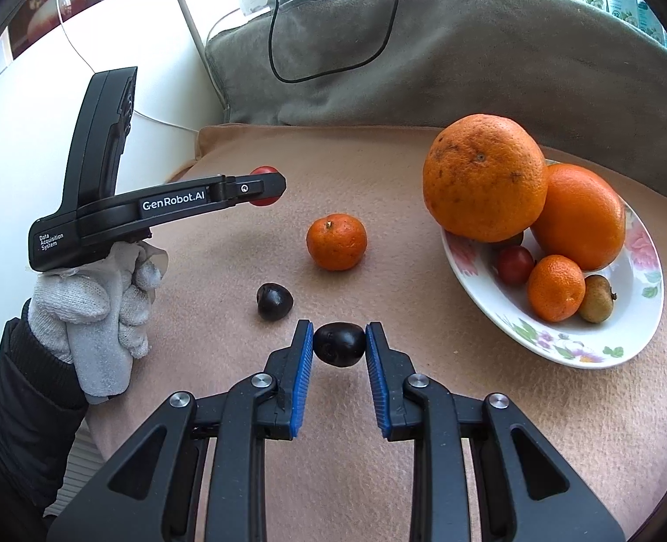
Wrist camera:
**ok so the spot at (432, 221) and the spot at (252, 380), which one is further away from the camera in this shot
(A) the spot at (432, 221) (B) the spot at (252, 380)**
A

**quick check: the spot at (351, 76) or the spot at (190, 200) closer to cam?
(A) the spot at (190, 200) (B) the spot at (351, 76)**
A

**How far off is the spot at (405, 88) from the spot at (146, 262)?
(A) 273 mm (B) 72 mm (C) 113 mm (D) 175 mm**
A

**I want the depth gap: how far behind the spot at (146, 262) is the spot at (405, 88)?
(A) 100 mm (B) 35 mm (C) 49 mm (D) 70 mm**
D

